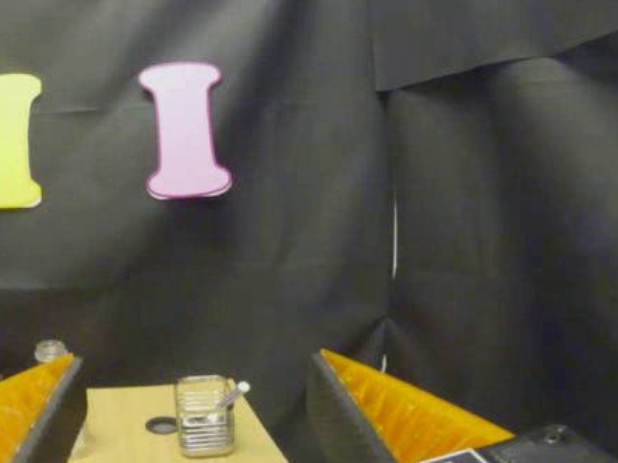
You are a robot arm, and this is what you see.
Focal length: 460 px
Tell me: the spot at pixel x=515, y=455 or the spot at pixel x=225, y=6, which is nearer the camera? Tell me briefly. Answer: The spot at pixel x=515, y=455 is closest.
Can you measure the spot at pixel x=225, y=6 to the spot at pixel x=514, y=303, in cm? Tell me briefly. Answer: Around 89.0 centimeters, point to point.
What distance is there between the spot at pixel x=254, y=399 and the spot at pixel x=283, y=205, in cm? Tell me briefly. Answer: Roughly 48.4 centimeters in a straight line.
I want to know how far the spot at pixel x=514, y=303 is from the camera. Use cm. Tell me briefly. Answer: Depth: 75.0 centimeters.
